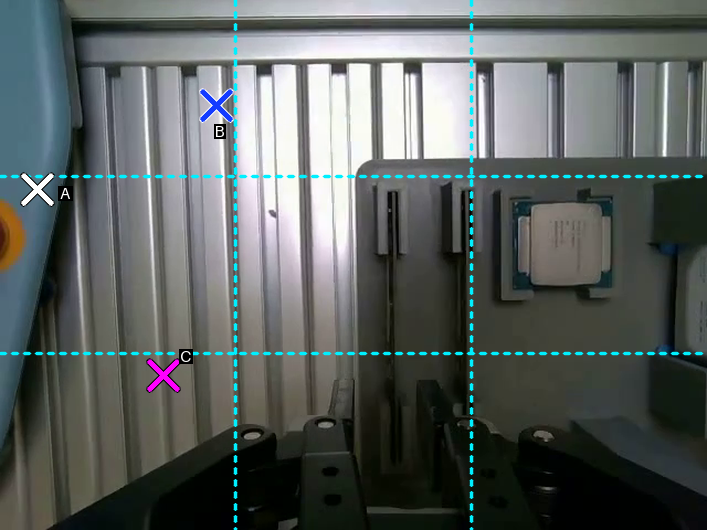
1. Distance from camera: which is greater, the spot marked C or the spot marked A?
The spot marked C
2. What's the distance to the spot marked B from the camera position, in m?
Around 0.233m
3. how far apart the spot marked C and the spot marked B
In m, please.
Around 0.150m
